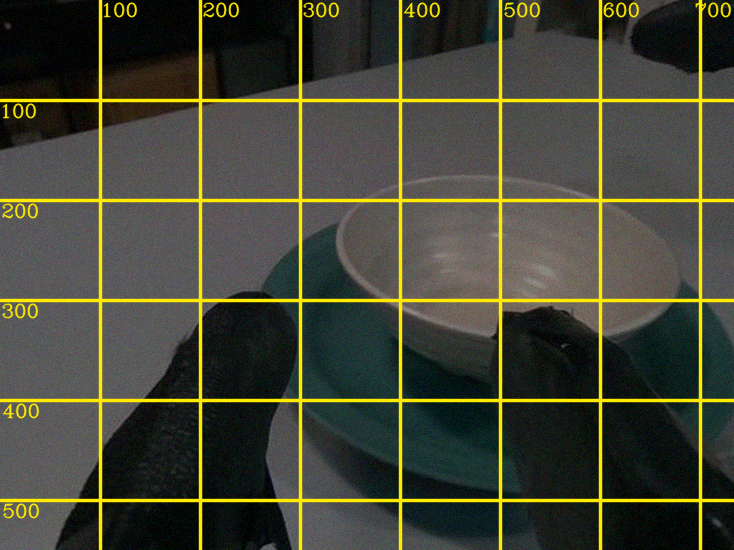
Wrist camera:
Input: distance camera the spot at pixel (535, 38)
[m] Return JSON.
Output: {"estimate_m": 0.976}
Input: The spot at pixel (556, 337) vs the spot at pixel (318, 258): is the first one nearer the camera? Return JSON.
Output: {"estimate": true}
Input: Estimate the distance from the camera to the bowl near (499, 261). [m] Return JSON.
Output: {"estimate_m": 0.303}
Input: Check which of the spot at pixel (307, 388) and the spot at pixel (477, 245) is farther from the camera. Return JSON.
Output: {"estimate": "spot at pixel (477, 245)"}
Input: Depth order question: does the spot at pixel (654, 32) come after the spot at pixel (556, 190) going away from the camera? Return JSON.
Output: {"estimate": false}
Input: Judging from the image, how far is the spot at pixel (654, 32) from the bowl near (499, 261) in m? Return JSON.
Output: {"estimate_m": 0.119}
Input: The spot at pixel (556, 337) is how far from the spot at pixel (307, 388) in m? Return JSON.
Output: {"estimate_m": 0.158}
